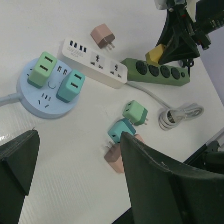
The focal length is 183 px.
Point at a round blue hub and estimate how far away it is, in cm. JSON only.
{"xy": [46, 100], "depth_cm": 30.3}
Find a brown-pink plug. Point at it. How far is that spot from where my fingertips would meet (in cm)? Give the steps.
Where the fingertips would meet: at (79, 133), depth ≈ 15.0 cm
Brown-pink plug: at (102, 35), depth ≈ 41.4 cm
Ahead = object depth - fingertip depth = 41.4 - 15.0 = 26.4 cm
Right of the fingertips ≈ 4.5 cm
Down from the fingertips ≈ -19.5 cm
Distance = √(ahead² + right² + down²) = √(26.4² + 4.5² + (-19.5)²) = 33.1 cm
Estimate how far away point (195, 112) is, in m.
0.509
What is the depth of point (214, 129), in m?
0.585
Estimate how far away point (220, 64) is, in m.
0.661
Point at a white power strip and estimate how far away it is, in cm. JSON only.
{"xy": [95, 63], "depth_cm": 37.4}
